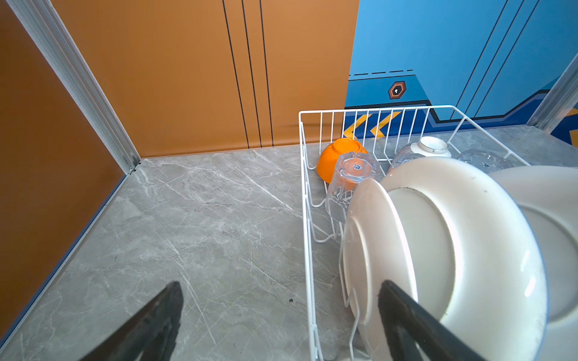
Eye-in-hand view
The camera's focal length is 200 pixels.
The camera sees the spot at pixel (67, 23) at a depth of 40.2 cm.
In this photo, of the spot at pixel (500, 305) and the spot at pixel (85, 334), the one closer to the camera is the spot at pixel (500, 305).
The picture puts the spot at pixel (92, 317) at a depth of 28.5 cm.
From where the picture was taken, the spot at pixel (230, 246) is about 35.3 cm away.
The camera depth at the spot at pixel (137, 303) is 29.5 cm.
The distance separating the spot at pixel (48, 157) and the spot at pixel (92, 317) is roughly 30.0 cm.
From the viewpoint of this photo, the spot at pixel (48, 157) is 38.4 cm away.
